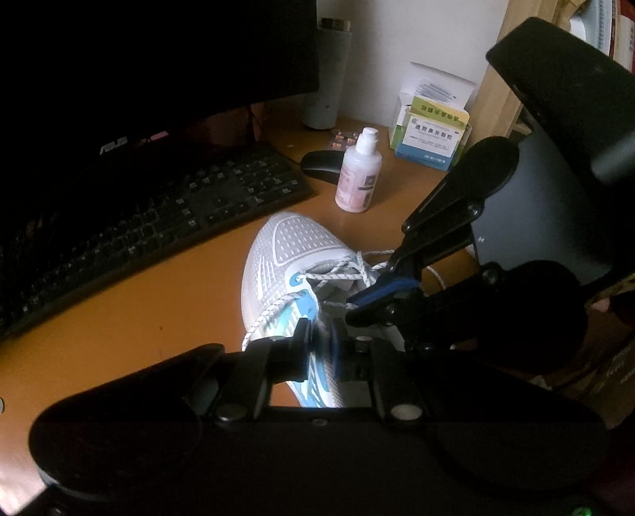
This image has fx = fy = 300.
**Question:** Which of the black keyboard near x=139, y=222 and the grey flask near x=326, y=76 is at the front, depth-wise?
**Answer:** the black keyboard

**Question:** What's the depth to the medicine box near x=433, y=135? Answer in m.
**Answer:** about 0.435 metres

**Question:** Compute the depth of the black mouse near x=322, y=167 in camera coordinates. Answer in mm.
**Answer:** about 395 millimetres

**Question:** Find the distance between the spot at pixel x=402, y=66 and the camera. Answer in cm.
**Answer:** about 47.7 centimetres

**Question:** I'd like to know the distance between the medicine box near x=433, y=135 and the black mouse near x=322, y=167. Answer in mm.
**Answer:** about 204 millimetres

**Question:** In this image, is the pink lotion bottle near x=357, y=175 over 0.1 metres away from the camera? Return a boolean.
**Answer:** true

